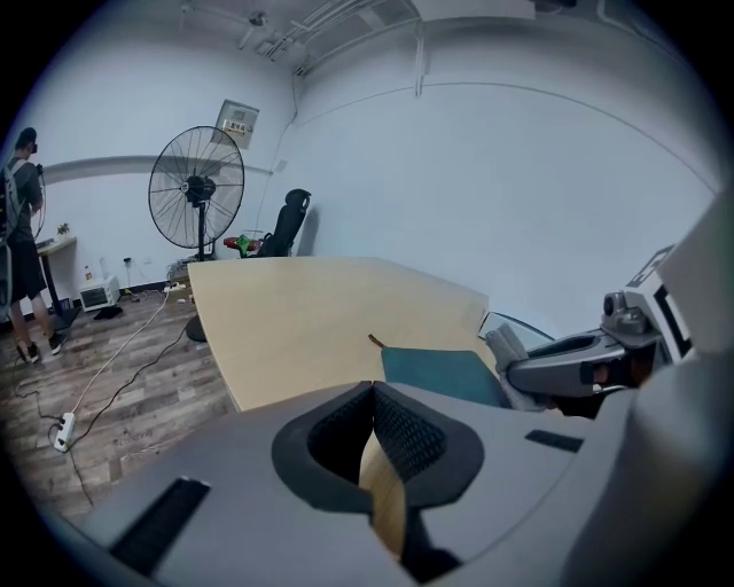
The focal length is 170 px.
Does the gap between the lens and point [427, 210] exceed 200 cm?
no
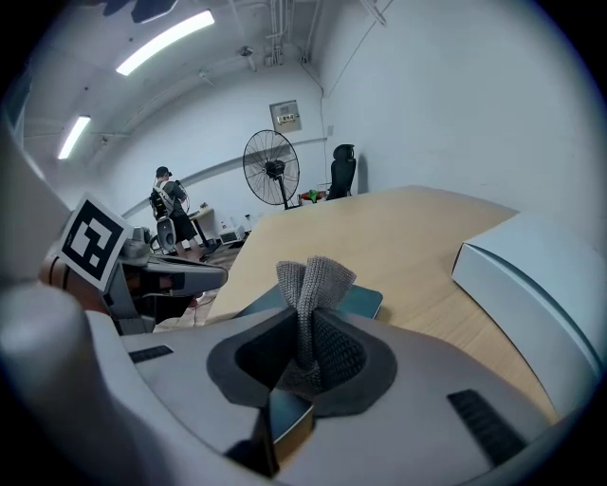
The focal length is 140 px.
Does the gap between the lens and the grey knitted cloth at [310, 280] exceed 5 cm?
yes
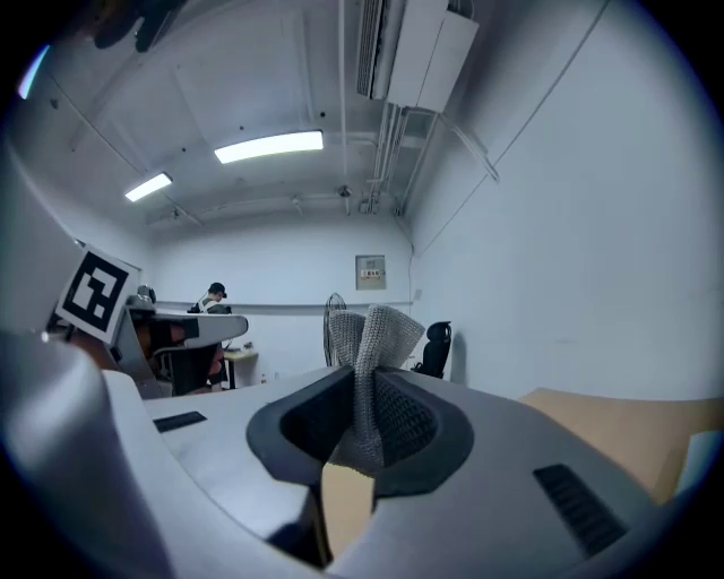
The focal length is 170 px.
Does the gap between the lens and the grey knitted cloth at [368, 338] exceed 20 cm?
no
